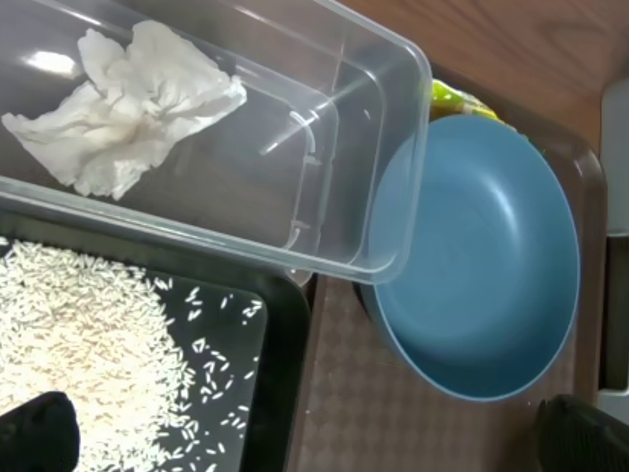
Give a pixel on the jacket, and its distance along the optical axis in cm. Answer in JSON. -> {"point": null, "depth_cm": null}
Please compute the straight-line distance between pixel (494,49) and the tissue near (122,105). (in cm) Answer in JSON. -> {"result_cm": 34.4}
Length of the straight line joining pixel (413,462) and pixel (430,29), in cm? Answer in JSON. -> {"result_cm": 34.7}
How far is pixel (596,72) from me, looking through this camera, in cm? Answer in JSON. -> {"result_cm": 52.8}
